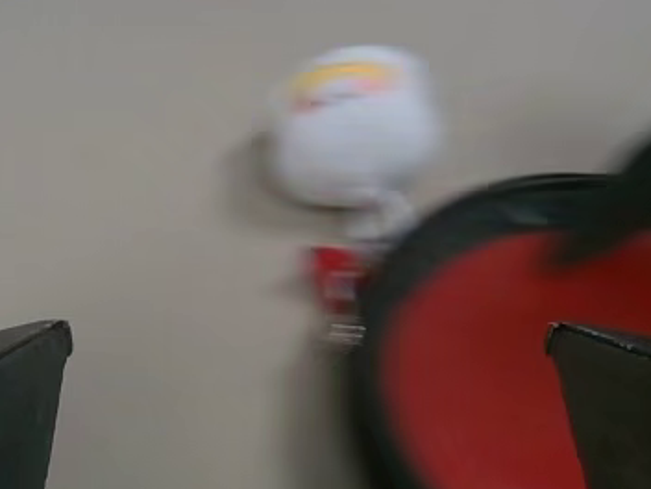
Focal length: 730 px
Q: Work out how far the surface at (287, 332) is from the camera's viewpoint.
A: It's about 9.2 in away.
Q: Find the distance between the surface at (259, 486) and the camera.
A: Roughly 7.6 in from the viewpoint.
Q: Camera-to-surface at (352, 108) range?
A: It's roughly 10.4 in from the lens.
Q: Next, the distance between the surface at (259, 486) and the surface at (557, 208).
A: 5.5 in or so.
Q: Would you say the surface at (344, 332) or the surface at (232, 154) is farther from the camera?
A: The surface at (232, 154) is more distant.
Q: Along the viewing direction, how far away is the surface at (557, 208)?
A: 10.3 in.
